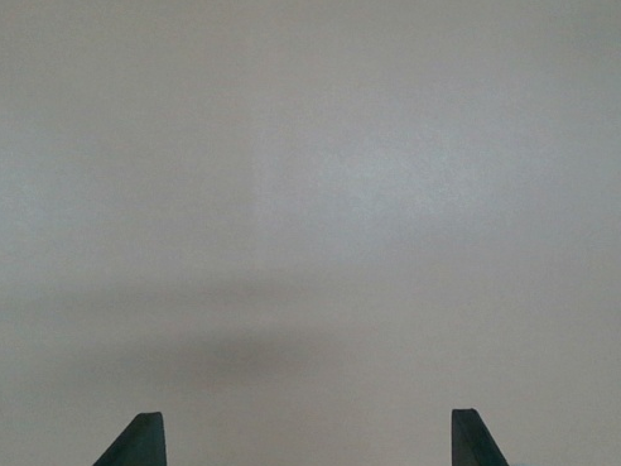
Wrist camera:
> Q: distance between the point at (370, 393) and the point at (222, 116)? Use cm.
39.8 cm
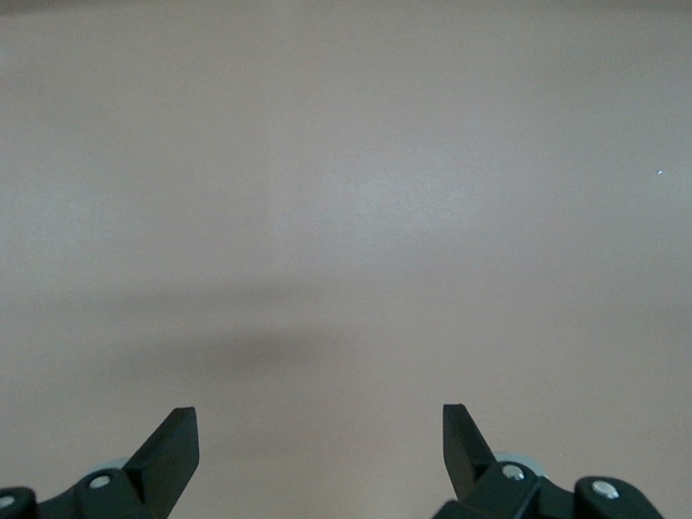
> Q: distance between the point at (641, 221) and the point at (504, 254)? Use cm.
21.5 cm
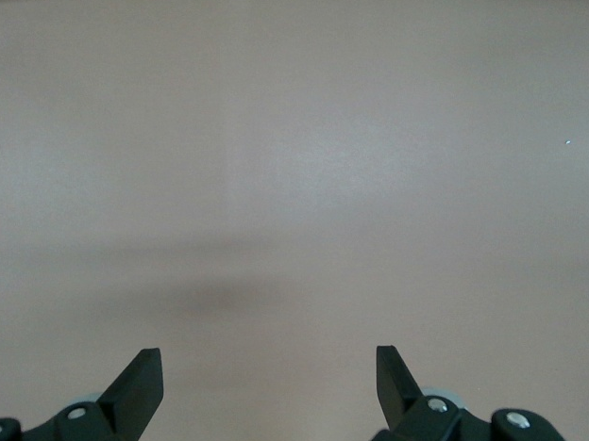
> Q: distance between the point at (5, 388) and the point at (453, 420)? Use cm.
76.9 cm
